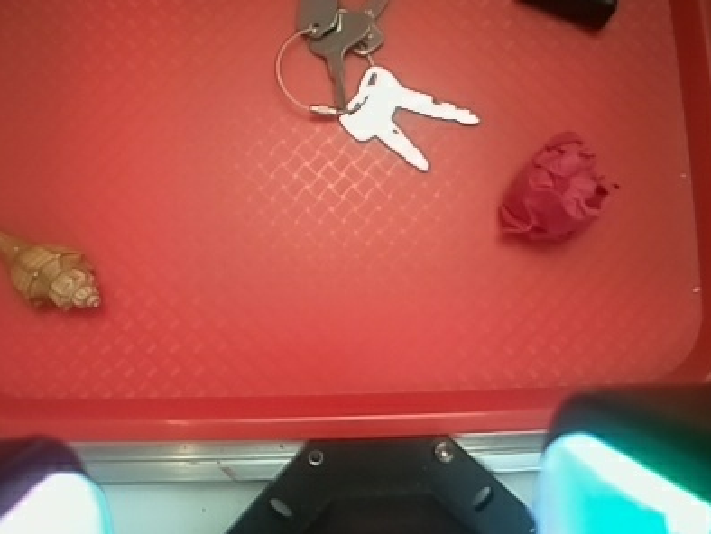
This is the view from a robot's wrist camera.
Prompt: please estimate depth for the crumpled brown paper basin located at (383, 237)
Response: I can't spot any crumpled brown paper basin.

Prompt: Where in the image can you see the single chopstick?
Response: I don't see any single chopstick in this image.

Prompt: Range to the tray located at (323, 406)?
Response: I'd say 290 millimeters.

